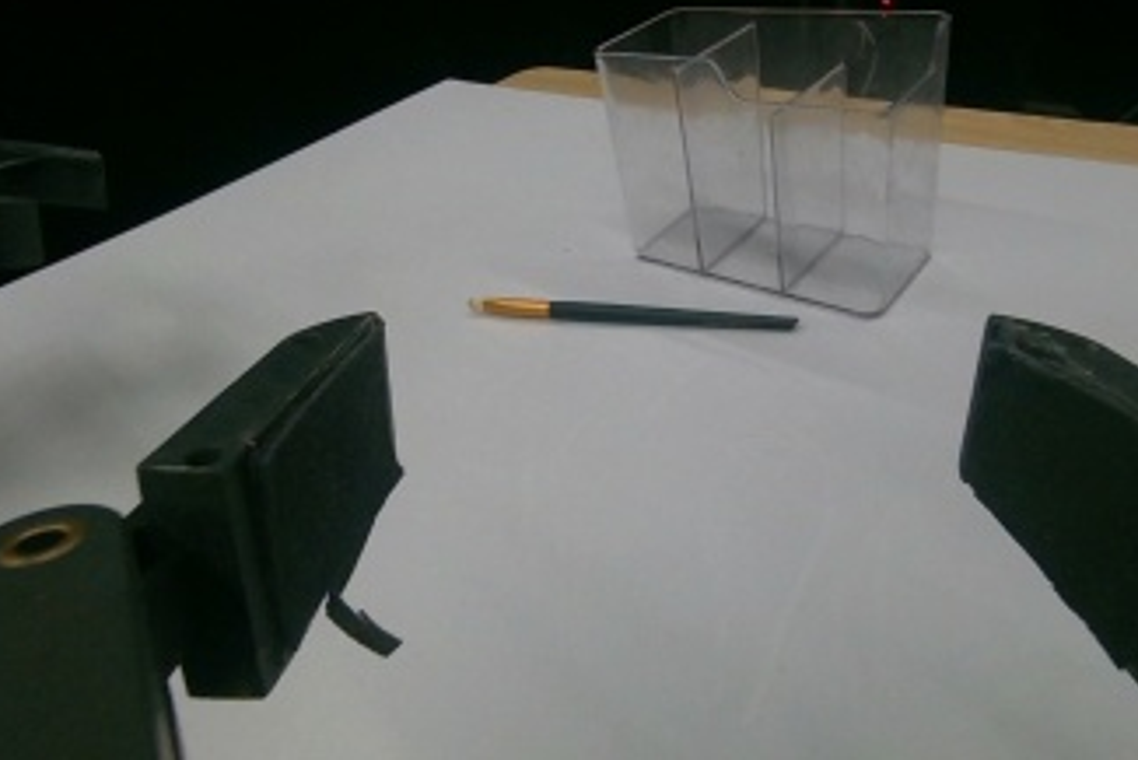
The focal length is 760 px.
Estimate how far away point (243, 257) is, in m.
0.455
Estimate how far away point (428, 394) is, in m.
0.318
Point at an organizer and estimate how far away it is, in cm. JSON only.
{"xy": [796, 208], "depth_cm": 29.4}
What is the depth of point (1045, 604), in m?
0.199
